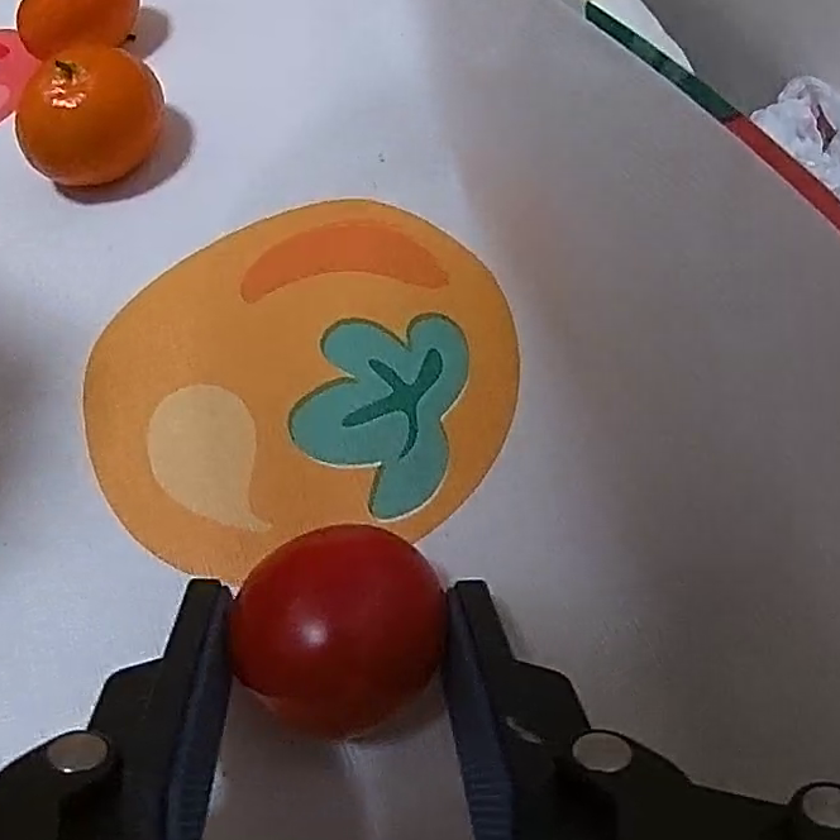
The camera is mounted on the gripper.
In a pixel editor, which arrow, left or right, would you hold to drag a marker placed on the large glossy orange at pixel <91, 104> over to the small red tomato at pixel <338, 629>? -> Right.
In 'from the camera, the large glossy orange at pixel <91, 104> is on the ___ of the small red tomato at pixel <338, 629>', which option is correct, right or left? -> Left.
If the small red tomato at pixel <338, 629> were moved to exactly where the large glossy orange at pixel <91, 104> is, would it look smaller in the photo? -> Yes.
